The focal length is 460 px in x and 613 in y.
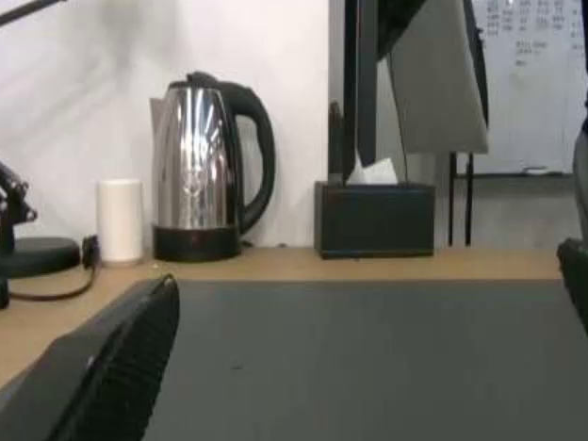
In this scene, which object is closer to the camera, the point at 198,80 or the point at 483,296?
the point at 483,296

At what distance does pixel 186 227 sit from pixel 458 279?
0.415 m

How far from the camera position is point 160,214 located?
0.748 m

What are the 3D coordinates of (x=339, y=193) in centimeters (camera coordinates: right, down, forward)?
(7.7, -3.3, 75.4)

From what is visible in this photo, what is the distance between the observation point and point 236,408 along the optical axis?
285 mm

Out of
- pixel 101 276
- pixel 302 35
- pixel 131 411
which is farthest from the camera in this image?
pixel 302 35

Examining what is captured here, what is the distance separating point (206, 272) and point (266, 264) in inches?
3.87

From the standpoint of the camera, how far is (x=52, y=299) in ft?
1.770

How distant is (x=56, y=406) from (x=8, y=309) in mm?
513

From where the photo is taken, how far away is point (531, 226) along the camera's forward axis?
2948 mm

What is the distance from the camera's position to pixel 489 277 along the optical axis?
0.631 m

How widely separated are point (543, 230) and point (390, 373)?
3058mm

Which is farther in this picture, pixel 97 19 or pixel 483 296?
pixel 97 19

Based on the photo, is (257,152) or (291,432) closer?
(291,432)

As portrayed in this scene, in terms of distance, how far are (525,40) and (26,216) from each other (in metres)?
2.684

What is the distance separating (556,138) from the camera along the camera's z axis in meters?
2.657

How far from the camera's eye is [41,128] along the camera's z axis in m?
0.881

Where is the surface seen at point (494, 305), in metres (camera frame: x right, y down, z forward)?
(0.228, 0.073, 0.504)

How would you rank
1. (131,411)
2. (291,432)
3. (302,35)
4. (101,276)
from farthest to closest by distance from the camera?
(302,35)
(101,276)
(291,432)
(131,411)

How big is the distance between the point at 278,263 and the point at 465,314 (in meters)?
0.327

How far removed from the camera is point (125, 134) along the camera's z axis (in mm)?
878

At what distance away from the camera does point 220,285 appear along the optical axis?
590 mm

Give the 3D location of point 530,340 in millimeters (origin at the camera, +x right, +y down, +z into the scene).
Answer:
(216, 83, 402)
